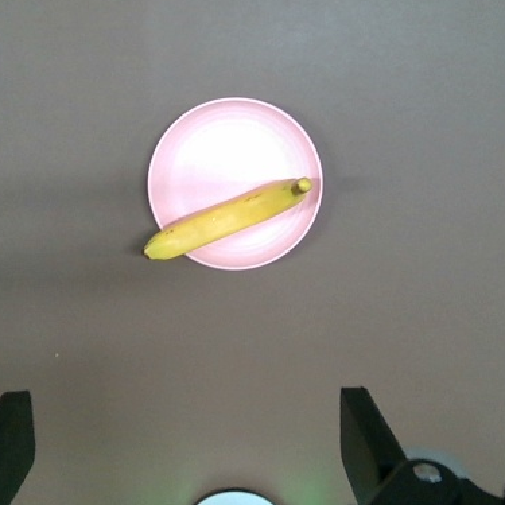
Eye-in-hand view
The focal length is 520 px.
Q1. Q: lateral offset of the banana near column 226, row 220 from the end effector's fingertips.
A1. right by 0.021 m

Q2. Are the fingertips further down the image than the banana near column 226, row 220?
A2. yes

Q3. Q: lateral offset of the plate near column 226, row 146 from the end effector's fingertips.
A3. right by 0.021 m

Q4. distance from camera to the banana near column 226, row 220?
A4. ~0.568 m

